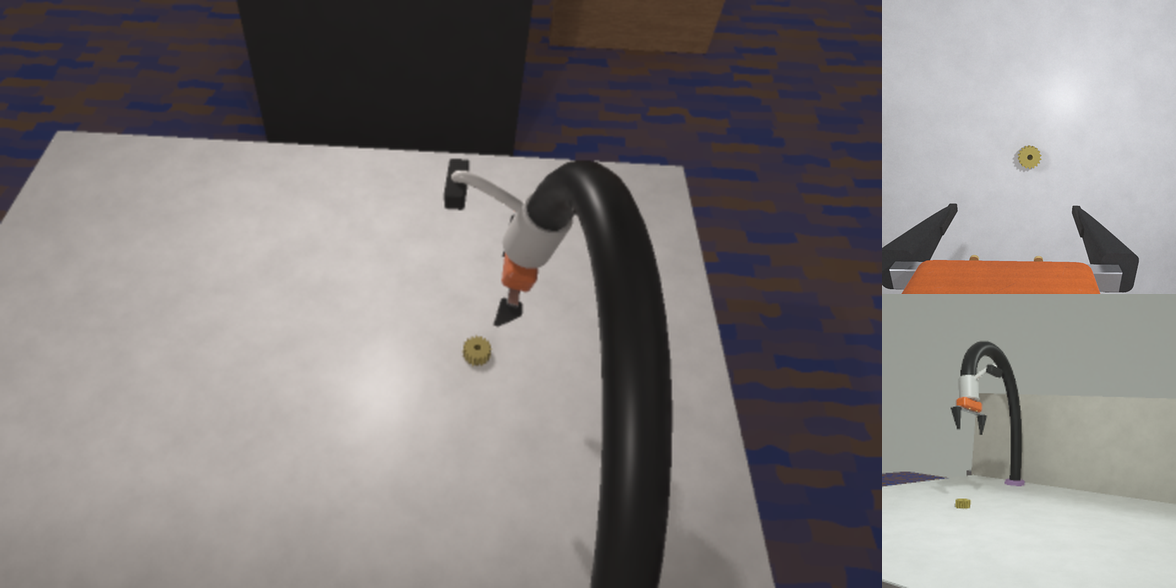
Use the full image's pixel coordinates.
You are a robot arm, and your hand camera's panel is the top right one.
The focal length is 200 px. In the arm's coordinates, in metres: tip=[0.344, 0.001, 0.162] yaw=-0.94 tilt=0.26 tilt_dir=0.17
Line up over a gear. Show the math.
Gear: pixel (1032, 159)
Spot straight below the gripper: (1009, 168)
Gap right in the picture ≈ 0.044 m
Gap up in the picture ≈ 0.019 m
Picture right, in the arm's axes = (cos(yaw), sin(yaw)) = (cos(-0.94), sin(-0.94)) = (0.590, -0.808)
Picture up, in the arm's axes = (-sin(yaw), cos(yaw)) = (0.808, 0.590)
Move = gap right × picture right + gap up × picture up = 0.044 × (0.590, -0.808) + 0.019 × (0.808, 0.590) = (0.041, -0.024) m
Goal = tip + move = (0.344, 0.001) + (0.041, -0.024) = (0.385, -0.023) m
Distance to move = √(0.041² + (-0.024)²) = 0.048 m
Lined up before the move (within 0.02 m)? 0.048 ≥ 0.02, so no
